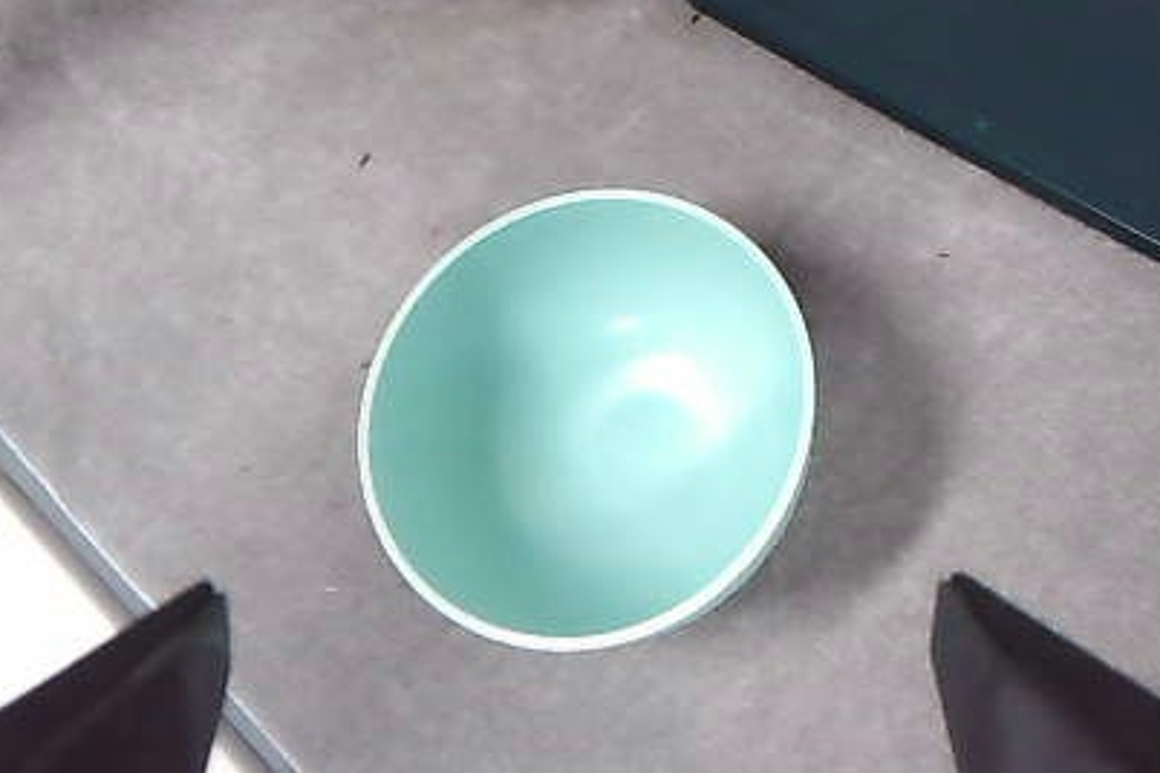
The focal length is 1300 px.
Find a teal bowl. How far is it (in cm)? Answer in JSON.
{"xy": [587, 422], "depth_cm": 38.1}
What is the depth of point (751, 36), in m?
0.41
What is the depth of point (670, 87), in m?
0.42
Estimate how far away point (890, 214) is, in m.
0.38
